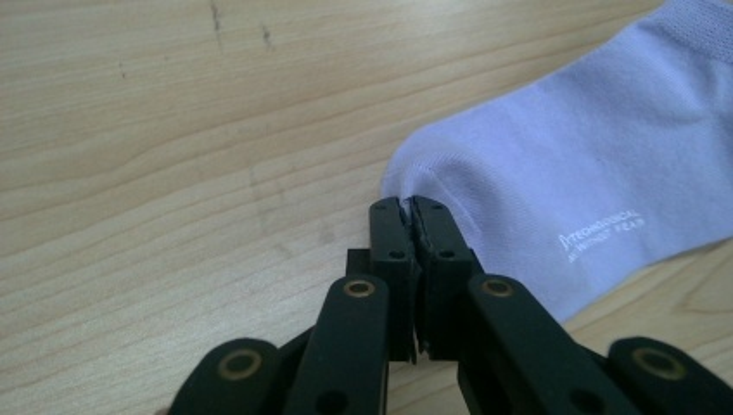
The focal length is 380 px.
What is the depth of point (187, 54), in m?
0.17
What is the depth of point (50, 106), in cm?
15.0
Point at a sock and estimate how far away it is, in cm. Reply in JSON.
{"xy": [576, 170], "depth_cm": 14.3}
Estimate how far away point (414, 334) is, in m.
0.08
